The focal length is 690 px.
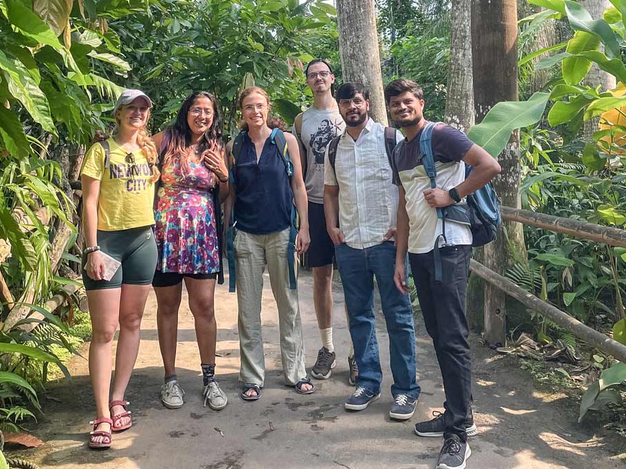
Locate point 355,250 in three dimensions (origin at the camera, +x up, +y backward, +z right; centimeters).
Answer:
(-9, -399, 24)

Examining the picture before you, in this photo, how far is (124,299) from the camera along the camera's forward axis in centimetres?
370

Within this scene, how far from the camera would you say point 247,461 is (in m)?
3.31

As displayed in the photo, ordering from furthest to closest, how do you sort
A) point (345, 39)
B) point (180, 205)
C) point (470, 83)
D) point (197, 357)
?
point (470, 83), point (345, 39), point (197, 357), point (180, 205)

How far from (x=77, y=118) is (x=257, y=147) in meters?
1.97

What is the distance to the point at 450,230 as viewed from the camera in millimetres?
3322

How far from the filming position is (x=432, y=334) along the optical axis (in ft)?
11.4

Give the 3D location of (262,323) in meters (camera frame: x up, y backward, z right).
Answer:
(-0.79, -6.15, -0.45)

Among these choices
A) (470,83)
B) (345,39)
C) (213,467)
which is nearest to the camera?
(213,467)

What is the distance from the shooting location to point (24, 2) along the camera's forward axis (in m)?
1.85

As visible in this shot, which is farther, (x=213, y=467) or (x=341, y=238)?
(x=341, y=238)

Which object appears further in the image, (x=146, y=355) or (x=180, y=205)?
(x=146, y=355)

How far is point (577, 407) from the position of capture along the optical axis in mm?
3953

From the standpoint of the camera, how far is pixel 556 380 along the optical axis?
14.3ft

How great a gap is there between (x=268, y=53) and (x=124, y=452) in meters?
3.32

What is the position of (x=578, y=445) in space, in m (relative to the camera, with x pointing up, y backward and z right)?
(-1.05, -3.46, 1.31)

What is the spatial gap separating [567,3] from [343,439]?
8.50 ft

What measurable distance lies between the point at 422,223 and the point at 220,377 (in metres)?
1.93

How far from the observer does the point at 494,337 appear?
5.09 metres

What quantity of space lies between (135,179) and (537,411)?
257 cm

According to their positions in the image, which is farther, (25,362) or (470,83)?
(470,83)

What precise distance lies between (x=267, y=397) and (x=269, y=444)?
2.22 ft

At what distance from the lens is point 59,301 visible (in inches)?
179
